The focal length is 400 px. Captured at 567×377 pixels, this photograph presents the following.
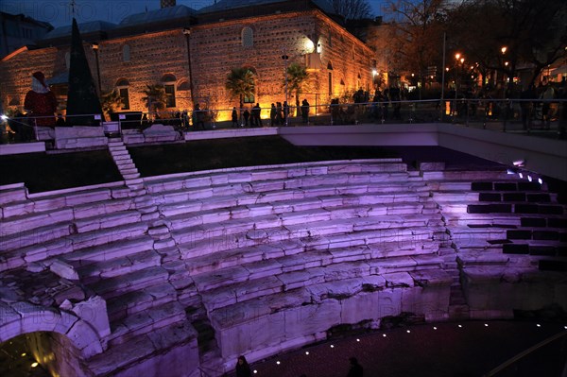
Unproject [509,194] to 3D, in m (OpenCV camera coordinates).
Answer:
(7.53, 0.19, 13.33)

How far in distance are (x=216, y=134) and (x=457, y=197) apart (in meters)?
9.30

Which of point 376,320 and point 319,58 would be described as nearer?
point 376,320

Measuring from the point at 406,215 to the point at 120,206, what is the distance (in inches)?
336

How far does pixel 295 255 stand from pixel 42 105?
1023cm

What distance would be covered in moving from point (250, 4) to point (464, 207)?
22069 millimetres

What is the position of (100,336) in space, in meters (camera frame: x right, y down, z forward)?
(-3.40, 2.76, 7.46)

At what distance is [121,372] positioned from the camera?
23.3 feet

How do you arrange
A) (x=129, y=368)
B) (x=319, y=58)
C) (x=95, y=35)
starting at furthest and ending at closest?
(x=95, y=35) > (x=319, y=58) > (x=129, y=368)

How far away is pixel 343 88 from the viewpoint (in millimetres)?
33500

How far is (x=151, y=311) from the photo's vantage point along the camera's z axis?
8.44 metres

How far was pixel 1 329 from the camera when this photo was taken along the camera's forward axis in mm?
6395

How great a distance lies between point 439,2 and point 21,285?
1149 inches

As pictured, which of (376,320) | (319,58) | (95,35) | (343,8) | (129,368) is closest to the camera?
(129,368)

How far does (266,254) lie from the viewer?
1059cm

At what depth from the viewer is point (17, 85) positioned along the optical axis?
38.7m

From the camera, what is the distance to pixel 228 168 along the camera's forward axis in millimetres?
13930

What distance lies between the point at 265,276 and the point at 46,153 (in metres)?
8.31

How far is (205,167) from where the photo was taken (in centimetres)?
1381

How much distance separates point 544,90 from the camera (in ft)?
40.6

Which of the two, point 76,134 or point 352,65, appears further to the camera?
point 352,65

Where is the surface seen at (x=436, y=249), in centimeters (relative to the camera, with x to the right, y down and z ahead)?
(452, 182, 1185)

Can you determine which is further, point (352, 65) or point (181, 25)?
point (352, 65)
